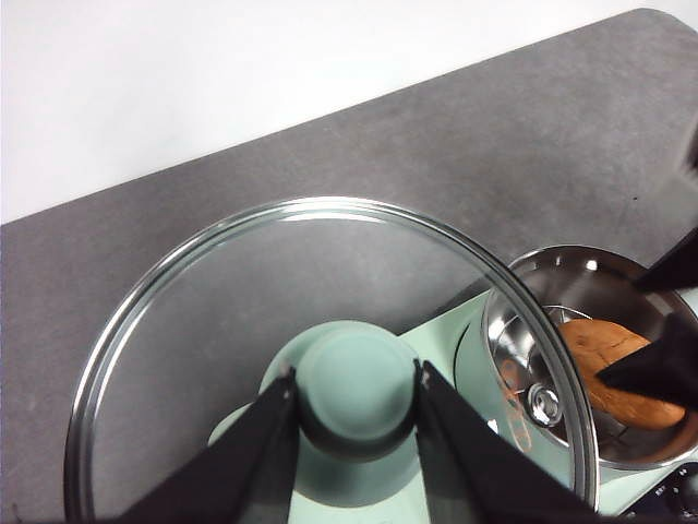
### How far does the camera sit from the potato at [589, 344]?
Around 34.8cm

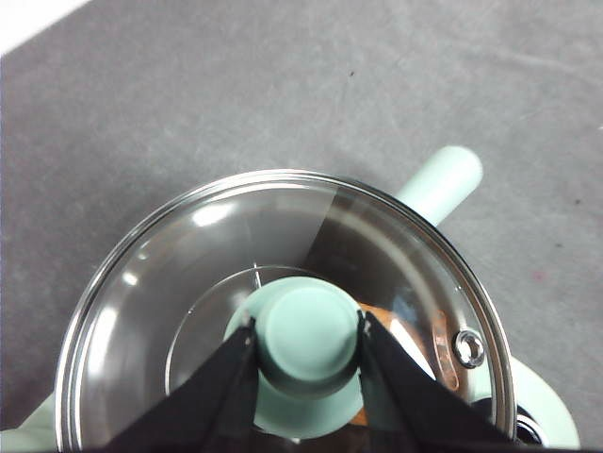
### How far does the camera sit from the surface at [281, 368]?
Around 11.1cm

